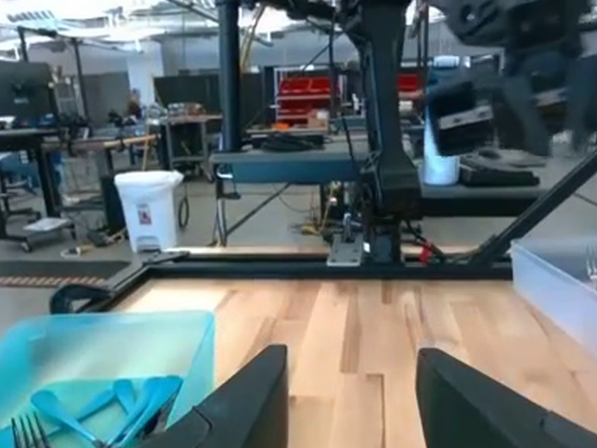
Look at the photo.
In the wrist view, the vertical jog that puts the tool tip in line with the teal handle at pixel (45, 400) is 19.8cm down.
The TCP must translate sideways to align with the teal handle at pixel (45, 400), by 24.6cm to the left.
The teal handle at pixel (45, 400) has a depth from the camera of 44.8cm.
